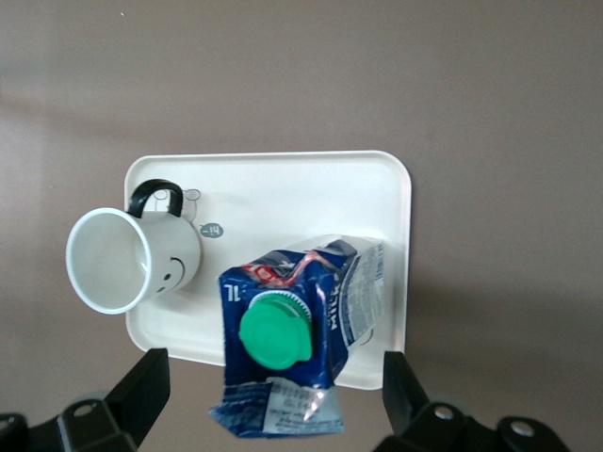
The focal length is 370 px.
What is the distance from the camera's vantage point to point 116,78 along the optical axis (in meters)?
0.42

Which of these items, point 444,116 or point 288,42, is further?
point 288,42

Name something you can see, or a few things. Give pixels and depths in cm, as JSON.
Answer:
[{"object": "milk", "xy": [287, 349], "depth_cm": 15.6}]

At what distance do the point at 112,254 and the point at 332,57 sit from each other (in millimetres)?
292

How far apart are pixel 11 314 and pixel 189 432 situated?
29.7 cm

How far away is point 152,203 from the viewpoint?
1.336 ft

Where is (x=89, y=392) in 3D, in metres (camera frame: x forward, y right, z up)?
(0.451, -0.267, -0.206)

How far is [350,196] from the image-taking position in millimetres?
341

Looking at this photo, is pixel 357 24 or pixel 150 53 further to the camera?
pixel 150 53

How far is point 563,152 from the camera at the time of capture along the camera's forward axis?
29.1cm

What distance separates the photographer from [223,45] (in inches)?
14.77

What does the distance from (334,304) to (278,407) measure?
53mm

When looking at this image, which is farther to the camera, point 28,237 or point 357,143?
point 28,237

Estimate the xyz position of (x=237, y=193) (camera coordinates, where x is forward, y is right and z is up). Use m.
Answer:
(0.376, -0.068, 0.035)

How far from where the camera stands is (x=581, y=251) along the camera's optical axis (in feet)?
0.95

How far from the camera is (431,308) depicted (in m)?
0.33

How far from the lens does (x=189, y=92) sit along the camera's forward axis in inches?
15.32

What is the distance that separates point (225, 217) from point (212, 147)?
0.246 feet
